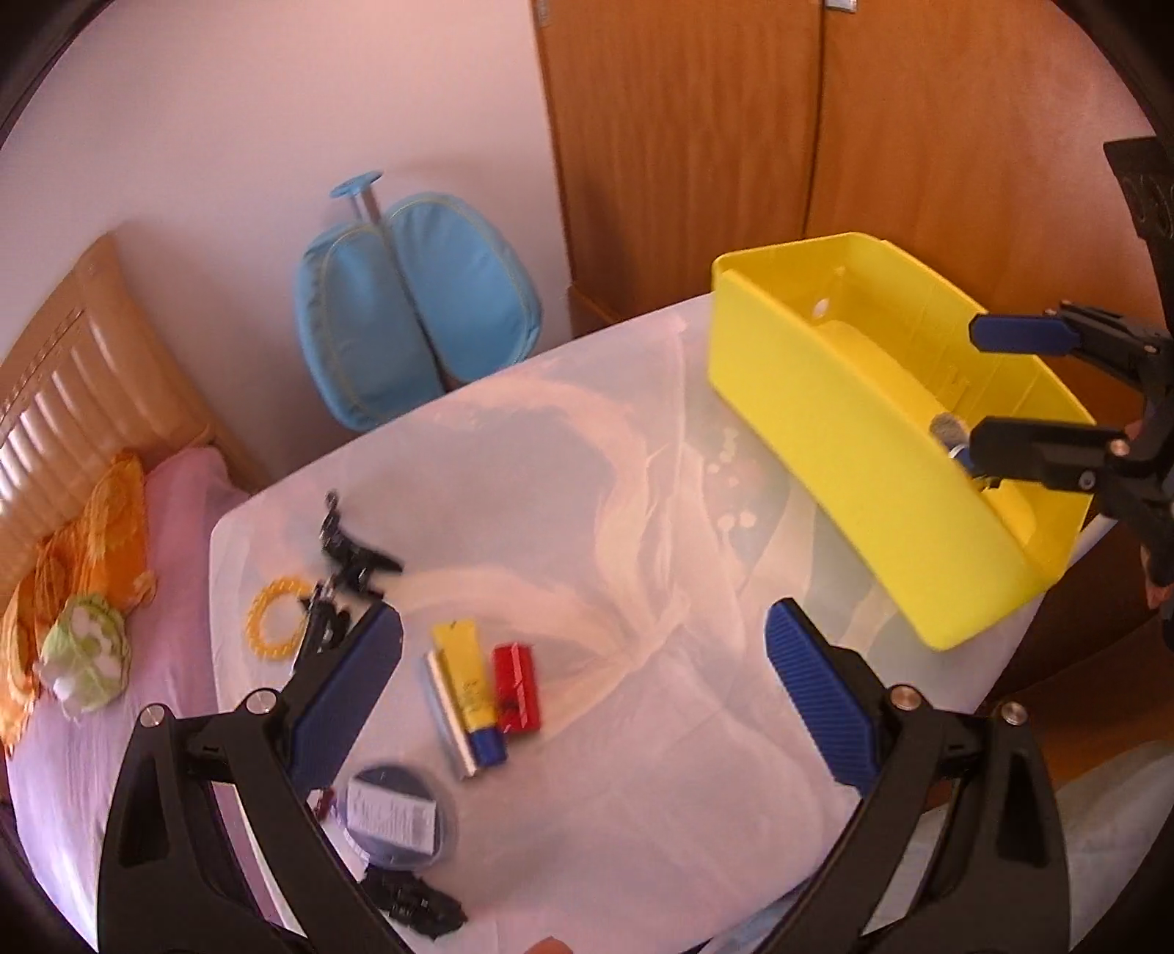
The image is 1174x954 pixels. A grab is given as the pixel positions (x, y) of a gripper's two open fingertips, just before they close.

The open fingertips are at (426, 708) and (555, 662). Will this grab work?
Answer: Yes

